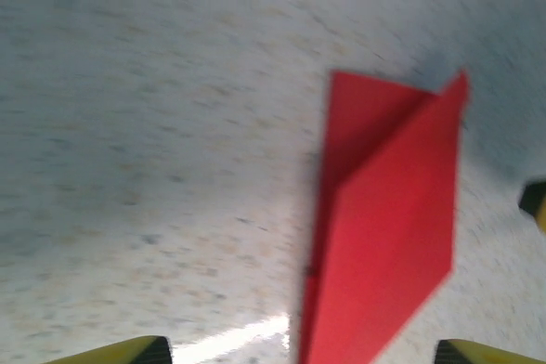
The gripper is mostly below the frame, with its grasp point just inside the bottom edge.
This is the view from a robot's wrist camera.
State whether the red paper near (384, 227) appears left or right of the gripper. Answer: right
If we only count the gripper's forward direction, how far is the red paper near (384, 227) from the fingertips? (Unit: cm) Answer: 9.4
